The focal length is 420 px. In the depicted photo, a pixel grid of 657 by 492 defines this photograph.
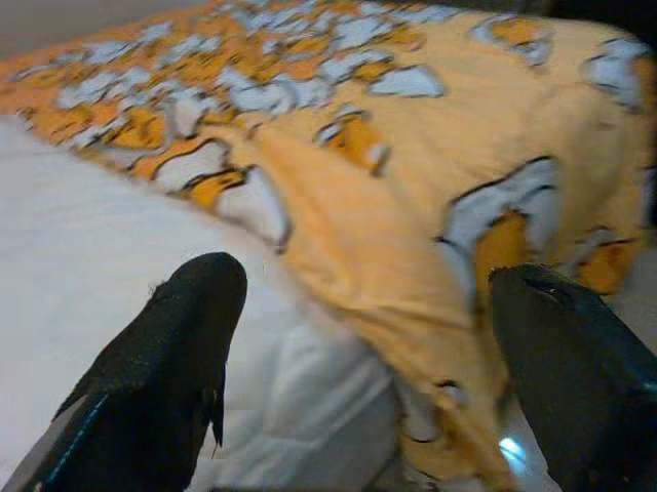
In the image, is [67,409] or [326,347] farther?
[326,347]

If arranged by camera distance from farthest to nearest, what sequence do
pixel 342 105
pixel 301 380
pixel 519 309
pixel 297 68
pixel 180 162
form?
pixel 297 68
pixel 342 105
pixel 180 162
pixel 301 380
pixel 519 309

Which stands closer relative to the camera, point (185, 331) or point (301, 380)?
point (185, 331)

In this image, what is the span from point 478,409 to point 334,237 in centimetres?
21.4

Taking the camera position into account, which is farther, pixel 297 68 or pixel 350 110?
pixel 297 68

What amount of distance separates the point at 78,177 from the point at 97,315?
27.5 cm

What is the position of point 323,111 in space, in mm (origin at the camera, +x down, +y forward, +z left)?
(-191, 594, 11)

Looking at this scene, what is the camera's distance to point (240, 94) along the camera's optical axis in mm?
671

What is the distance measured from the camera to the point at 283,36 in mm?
935

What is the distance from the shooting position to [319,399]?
368 mm

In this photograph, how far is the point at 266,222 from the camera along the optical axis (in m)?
0.407

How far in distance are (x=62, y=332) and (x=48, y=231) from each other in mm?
171

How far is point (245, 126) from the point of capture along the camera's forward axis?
0.502m

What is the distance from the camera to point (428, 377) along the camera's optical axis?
14.43 inches

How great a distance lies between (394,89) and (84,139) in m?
0.475

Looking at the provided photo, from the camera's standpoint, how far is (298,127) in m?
0.565

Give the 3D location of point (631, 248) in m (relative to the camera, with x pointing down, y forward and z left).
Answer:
(0.008, 0.773, -0.563)

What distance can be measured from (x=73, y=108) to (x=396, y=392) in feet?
2.397

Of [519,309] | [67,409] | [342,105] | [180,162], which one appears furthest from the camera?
[342,105]

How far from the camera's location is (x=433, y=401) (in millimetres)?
374

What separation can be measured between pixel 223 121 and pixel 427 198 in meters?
0.269

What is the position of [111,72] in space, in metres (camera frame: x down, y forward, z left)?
(-0.365, 0.874, 0.466)

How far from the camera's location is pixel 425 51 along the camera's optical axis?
0.747 metres
